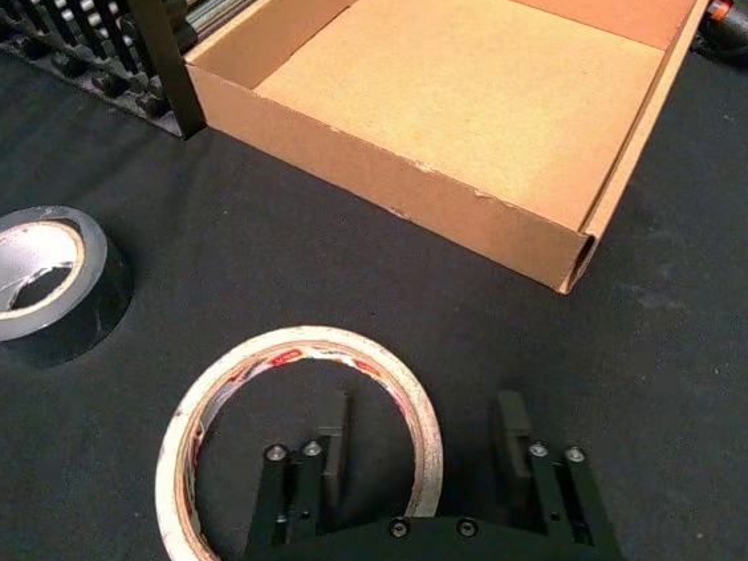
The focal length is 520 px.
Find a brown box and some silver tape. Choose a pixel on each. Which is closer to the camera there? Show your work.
Brown box: pixel (468, 86), depth ≈ 28.8 cm
Silver tape: pixel (56, 313), depth ≈ 18.1 cm
Comparison: 18.1 < 28.8
Answer: silver tape
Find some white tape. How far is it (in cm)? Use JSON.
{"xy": [196, 422], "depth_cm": 17.8}
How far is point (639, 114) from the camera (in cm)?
25.8
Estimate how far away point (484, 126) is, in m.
0.269
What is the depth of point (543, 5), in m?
0.331
